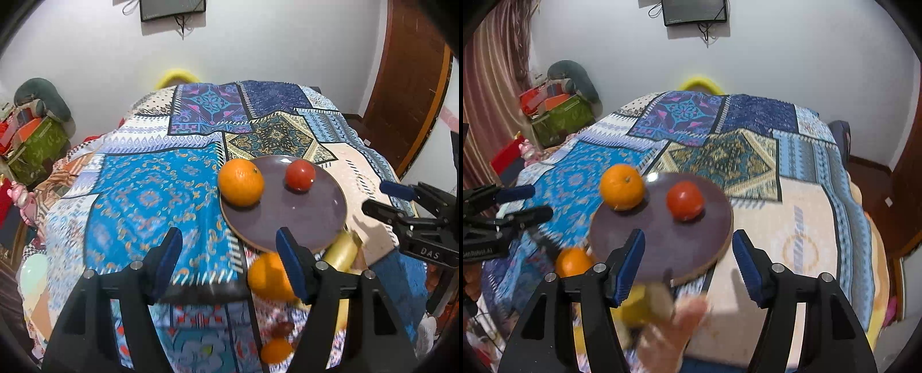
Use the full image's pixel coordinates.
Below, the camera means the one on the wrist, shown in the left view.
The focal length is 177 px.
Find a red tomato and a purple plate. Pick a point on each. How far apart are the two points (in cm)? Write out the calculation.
Red tomato: pixel (300, 174), depth ≈ 25.1 cm
Purple plate: pixel (298, 221), depth ≈ 23.5 cm
Gap in the image plane ≈ 6.8 cm
Depth gap = 25.1 - 23.5 = 1.6 cm
Straight-line distance = √(gap in the image plane² + depth gap²) = √(6.8² + 1.6²) = 7.0 cm
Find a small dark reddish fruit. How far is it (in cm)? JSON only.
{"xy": [282, 328], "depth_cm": 13.7}
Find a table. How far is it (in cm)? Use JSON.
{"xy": [150, 201], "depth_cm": 24.3}
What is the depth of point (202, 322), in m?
0.151
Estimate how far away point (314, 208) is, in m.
0.248
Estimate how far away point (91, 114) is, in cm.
94.0
